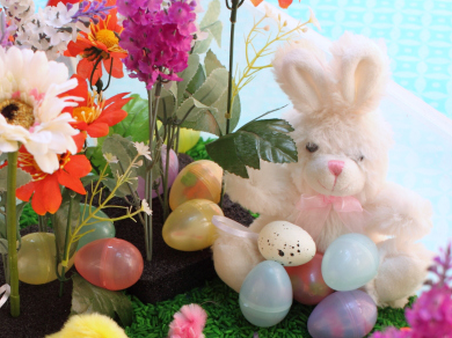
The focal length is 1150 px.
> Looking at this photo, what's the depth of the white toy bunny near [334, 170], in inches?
About 33.9 inches from the camera.
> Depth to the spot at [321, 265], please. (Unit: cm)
About 89.7 centimeters from the camera.
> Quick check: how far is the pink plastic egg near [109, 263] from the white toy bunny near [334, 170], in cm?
~18.3 centimeters
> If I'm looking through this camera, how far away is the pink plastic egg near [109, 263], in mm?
It's about 886 millimeters away.
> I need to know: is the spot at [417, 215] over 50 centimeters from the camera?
Yes.
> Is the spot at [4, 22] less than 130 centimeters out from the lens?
Yes.
